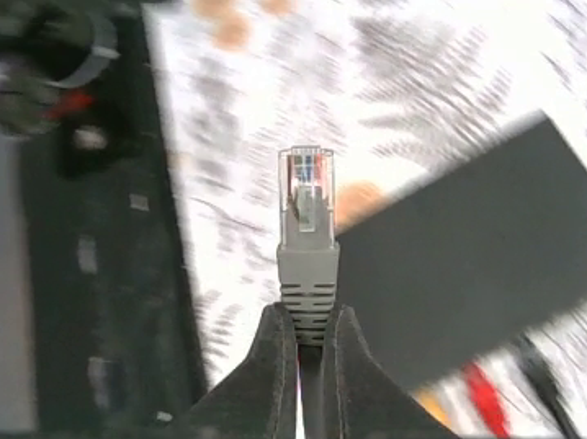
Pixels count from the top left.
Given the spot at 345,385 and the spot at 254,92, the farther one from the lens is the spot at 254,92.
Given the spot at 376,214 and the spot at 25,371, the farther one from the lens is the spot at 25,371.
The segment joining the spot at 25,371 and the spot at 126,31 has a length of 26.4 cm.
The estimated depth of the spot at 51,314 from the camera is 45.2 cm.
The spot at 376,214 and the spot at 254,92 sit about 14.4 cm from each other.
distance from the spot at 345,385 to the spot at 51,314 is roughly 40.1 cm
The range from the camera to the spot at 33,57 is 47.4 cm.
